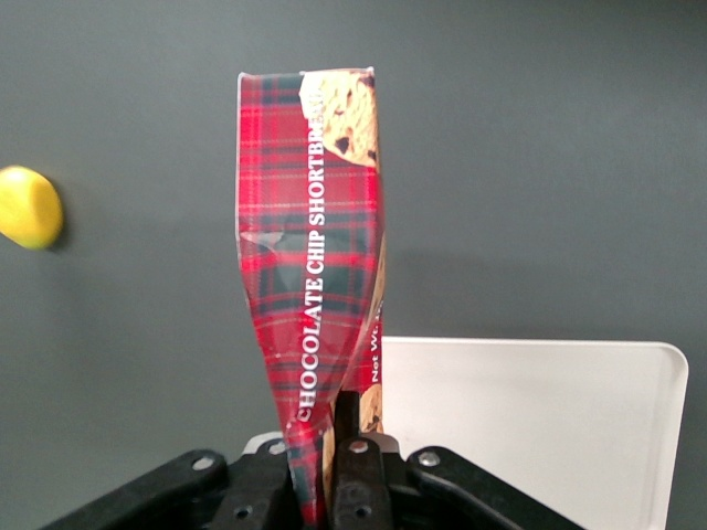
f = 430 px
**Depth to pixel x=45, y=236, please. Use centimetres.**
From the viewpoint of this photo, pixel x=45, y=236 is 45.9 centimetres away.

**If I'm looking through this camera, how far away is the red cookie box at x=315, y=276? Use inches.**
The red cookie box at x=315, y=276 lies at roughly 4.0 inches from the camera.

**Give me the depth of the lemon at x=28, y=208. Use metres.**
The lemon at x=28, y=208 appears at a camera distance of 0.439 metres.

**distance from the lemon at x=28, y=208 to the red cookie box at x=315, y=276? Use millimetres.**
From the lemon at x=28, y=208 to the red cookie box at x=315, y=276 it is 476 millimetres.

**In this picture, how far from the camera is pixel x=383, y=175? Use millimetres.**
The distance between the lens and pixel x=383, y=175 is 457 millimetres.

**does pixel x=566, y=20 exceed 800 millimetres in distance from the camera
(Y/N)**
N.

